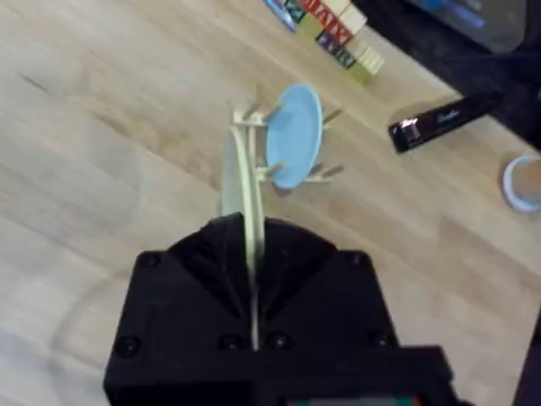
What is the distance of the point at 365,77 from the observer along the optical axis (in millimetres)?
557

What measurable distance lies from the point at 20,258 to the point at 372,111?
46.4cm

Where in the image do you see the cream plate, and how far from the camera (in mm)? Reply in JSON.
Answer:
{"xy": [249, 214], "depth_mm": 176}

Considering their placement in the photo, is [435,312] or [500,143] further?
[500,143]

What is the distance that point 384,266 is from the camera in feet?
1.805

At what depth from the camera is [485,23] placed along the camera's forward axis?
5.835ft

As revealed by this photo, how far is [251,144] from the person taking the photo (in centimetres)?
49.3

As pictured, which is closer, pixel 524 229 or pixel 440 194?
pixel 440 194

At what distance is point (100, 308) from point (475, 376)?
496mm

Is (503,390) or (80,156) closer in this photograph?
(80,156)

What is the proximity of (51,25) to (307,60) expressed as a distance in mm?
310

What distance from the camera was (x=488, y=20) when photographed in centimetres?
178.8

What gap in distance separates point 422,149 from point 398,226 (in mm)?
119

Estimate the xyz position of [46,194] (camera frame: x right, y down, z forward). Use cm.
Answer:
(-23.4, -0.9, 42.0)

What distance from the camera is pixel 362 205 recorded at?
0.550 m

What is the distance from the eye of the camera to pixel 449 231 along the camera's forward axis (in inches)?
23.34

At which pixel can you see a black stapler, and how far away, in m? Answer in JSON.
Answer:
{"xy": [443, 116], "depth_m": 0.531}

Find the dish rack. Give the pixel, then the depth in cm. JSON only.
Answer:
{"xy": [250, 118], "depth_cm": 49.3}

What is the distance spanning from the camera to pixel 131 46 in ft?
1.541

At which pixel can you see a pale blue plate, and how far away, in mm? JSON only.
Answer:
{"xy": [292, 133], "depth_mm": 459}

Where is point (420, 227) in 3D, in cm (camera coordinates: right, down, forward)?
(20.5, 3.3, 57.8)
